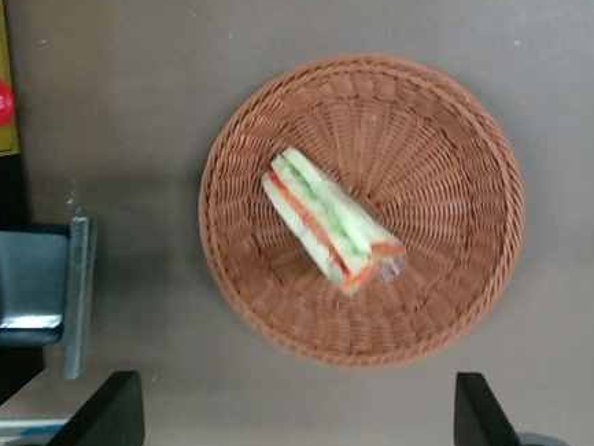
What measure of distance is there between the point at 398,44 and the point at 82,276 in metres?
0.353

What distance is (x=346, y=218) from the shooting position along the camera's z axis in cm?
43.3

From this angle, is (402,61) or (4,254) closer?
(402,61)

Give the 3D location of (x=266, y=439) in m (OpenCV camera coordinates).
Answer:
(-0.033, 0.246, 0.614)

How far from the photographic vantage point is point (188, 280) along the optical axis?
57.2 centimetres

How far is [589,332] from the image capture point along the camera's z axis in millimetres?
534

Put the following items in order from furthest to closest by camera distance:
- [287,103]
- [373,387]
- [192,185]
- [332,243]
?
1. [373,387]
2. [192,185]
3. [287,103]
4. [332,243]

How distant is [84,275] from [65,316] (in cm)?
4.3

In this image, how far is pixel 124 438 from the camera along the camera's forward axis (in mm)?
142

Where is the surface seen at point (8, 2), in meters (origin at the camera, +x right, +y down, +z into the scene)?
(-0.270, -0.208, 0.517)

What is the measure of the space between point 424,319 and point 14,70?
46.7cm

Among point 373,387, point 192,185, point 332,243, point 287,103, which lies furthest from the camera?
point 373,387

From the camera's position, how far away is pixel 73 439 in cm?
12.0

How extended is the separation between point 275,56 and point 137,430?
1.342 ft

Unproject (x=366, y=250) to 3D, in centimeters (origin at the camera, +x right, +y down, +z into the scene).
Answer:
(5.5, 2.1, 41.2)

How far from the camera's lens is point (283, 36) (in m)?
0.494

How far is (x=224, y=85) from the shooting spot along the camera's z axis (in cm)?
51.3

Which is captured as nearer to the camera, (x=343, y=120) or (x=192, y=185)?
(x=343, y=120)

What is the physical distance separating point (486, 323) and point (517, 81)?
247mm

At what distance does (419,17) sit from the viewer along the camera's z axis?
0.474m

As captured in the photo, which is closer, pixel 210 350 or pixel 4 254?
pixel 4 254

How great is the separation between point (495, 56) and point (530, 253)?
19.7 cm

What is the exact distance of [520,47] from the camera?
18.49 inches
